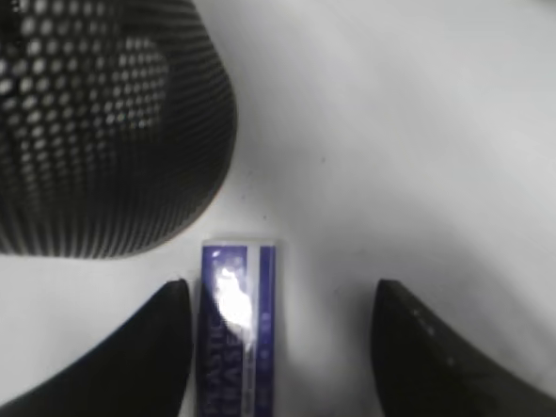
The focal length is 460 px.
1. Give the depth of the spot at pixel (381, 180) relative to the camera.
129 mm
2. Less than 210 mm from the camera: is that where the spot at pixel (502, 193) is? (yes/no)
yes
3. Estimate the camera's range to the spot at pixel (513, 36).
131 mm
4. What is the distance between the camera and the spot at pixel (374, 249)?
126 mm
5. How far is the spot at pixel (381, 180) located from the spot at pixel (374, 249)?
19 mm
